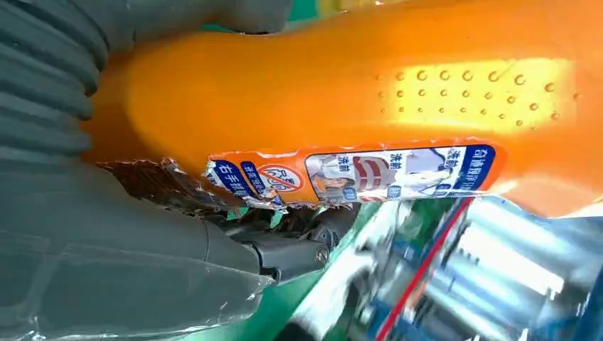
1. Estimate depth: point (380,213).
The depth is 89.0 centimetres.
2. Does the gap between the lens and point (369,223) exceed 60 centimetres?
yes
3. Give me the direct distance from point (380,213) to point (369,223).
4.5 centimetres or so.
